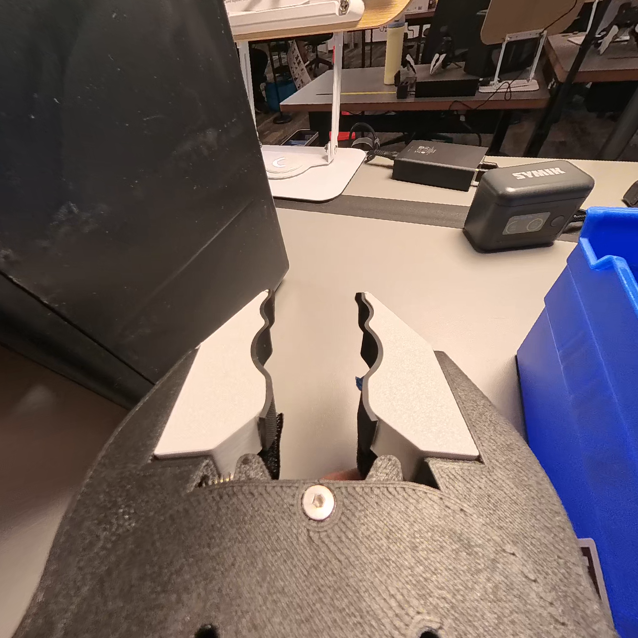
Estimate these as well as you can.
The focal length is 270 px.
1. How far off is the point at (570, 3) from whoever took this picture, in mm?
Roughly 988 millimetres from the viewpoint.
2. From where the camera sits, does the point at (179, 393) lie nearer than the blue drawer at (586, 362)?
yep
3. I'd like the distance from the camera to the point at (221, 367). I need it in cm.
The camera is 8.5 centimetres from the point at (221, 367).
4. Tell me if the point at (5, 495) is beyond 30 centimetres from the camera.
nope
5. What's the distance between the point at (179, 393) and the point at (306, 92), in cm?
Around 195.4 centimetres.
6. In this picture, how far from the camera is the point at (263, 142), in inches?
119.9 inches, roughly.
